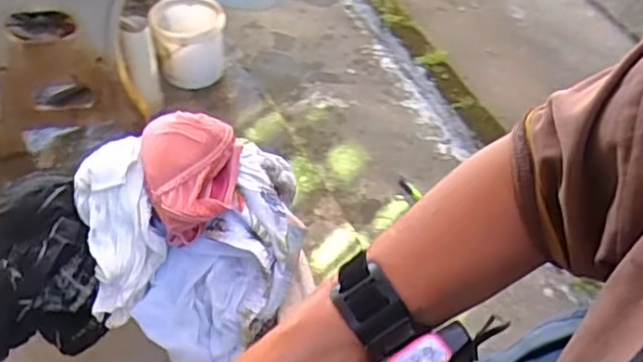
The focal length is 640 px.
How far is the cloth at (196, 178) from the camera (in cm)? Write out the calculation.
Opposite edges: (178, 110), (178, 246)
Physical size ≈ 12.8 cm
Apparent size = 246 - 110 = 136 px
Distance from the camera = focal length * physical size / apparent size = 640 * 12.8 / 136 = 60.2 cm
